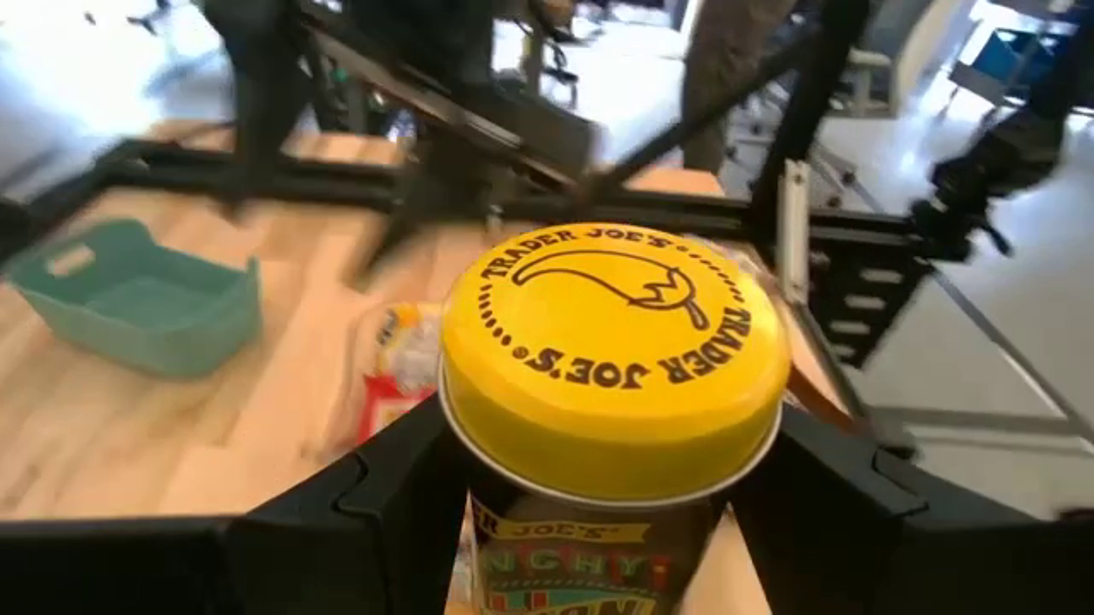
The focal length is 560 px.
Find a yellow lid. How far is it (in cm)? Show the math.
Position in the image: (612, 339)
Edge pixels: (443, 363), (788, 363)
Apparent size = 788 - 443 = 345 px
Actual size ≈ 4.5 cm
Depth = focal length × actual size / apparent size = 560 × 4.5 / 345 = 7.3 cm
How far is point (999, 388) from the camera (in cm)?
186.1
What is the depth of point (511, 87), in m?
0.205
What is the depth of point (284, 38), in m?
0.213
